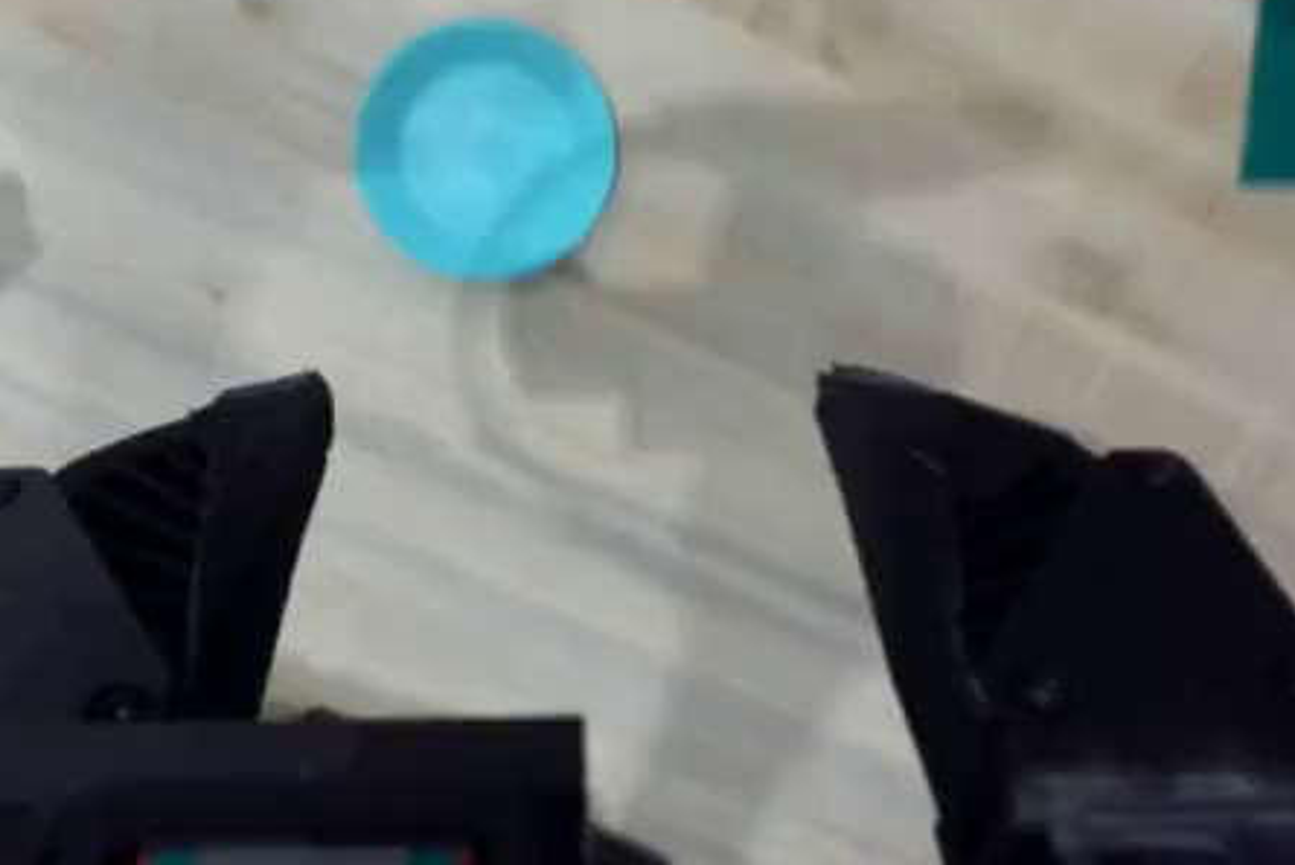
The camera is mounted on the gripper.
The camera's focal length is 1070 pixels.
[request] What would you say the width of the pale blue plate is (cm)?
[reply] 11.3
